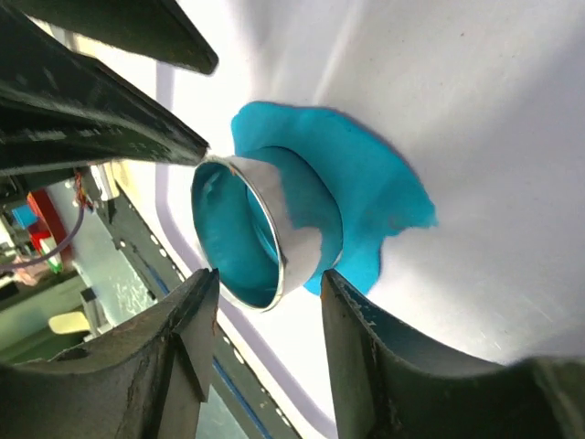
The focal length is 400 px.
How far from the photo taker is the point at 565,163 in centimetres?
10.3

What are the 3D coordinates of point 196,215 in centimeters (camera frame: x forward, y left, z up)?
(19.1, 4.7, 0.2)

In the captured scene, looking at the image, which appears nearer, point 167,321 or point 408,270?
point 167,321

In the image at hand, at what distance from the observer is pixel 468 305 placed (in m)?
0.14

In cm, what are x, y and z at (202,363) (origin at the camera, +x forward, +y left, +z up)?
(11.6, 2.7, -4.3)

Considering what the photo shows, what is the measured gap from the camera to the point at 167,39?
0.14 m

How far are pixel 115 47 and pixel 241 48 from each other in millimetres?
54

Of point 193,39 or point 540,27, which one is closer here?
point 540,27

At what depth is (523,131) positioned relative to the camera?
0.11 meters

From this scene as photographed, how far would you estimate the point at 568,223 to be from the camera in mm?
108

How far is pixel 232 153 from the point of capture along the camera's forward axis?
0.22 metres

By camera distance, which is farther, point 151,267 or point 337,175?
point 151,267

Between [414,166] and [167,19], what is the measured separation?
9.6cm

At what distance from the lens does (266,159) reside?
0.547ft

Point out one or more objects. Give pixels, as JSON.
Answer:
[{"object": "ring", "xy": [256, 229]}]

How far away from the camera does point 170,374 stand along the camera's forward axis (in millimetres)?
82

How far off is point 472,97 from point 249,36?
0.10 metres

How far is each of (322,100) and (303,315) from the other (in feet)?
0.43
